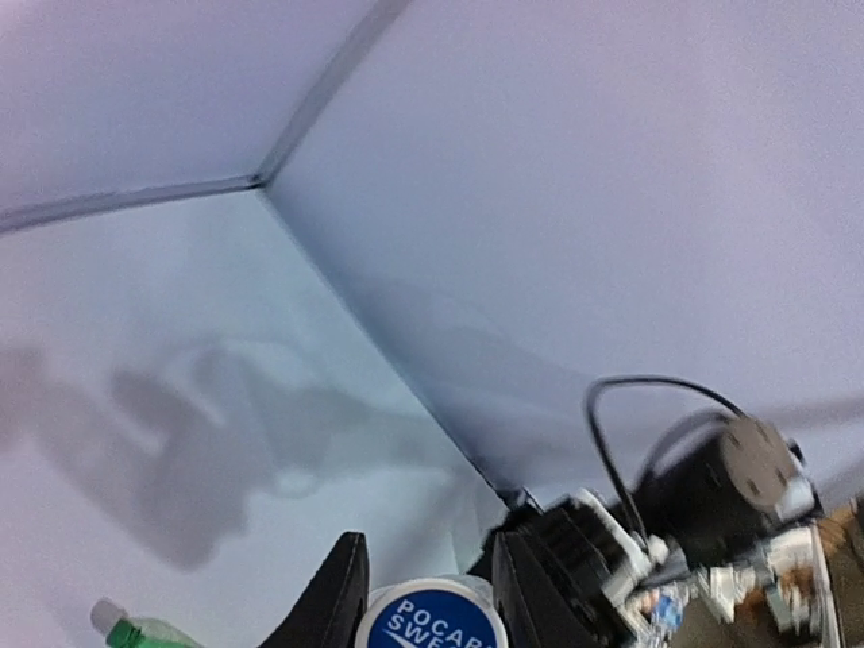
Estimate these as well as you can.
Suppose someone insists the green bottle at pixel (122,631) is not farther from the camera than the cap at pixel (424,613). Are they wrong or right?
wrong

In a horizontally flipped, selfie-style version of this photo, is the green bottle at pixel (122,631) on the left or right?
right

Would a gripper nudging the green bottle at pixel (122,631) straight to the image's vertical midline push it left or right?
right

If the true camera distance of the green bottle at pixel (122,631) were mistakenly recorded as the distance of the cap at pixel (424,613), would the recorded value for the cap at pixel (424,613) be too high or too low?
too high

